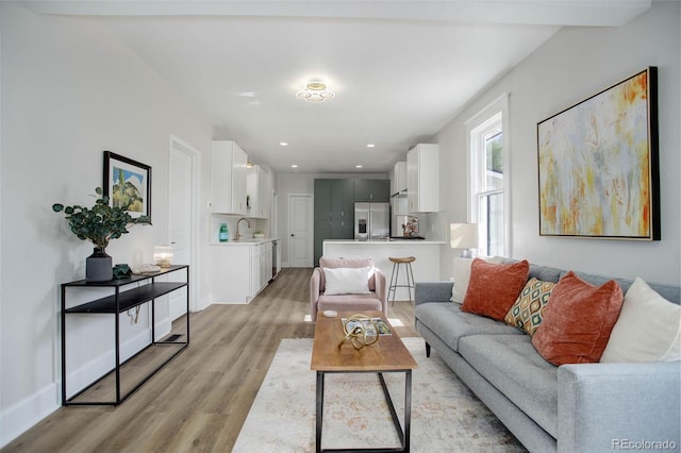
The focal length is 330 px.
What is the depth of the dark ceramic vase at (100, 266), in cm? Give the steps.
Edges: (98, 247), (98, 282)
Real span ≈ 23.3 cm
Span in the image = 282 - 247 = 35 px
Distance = focal length · real span / span in the image = 330 · 23.3 / 35 = 219.7 cm
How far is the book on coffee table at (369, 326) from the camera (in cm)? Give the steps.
Edges: (343, 326), (389, 326)
Real span ≈ 30.7 cm
Span in the image = 389 - 343 = 46 px
Distance = focal length · real span / span in the image = 330 · 30.7 / 46 = 220.2 cm
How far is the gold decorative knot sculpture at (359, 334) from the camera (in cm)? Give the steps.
Edges: (342, 331), (379, 331)
Real span ≈ 22.0 cm
Span in the image = 379 - 342 = 37 px
Distance = focal length · real span / span in the image = 330 · 22.0 / 37 = 196.2 cm
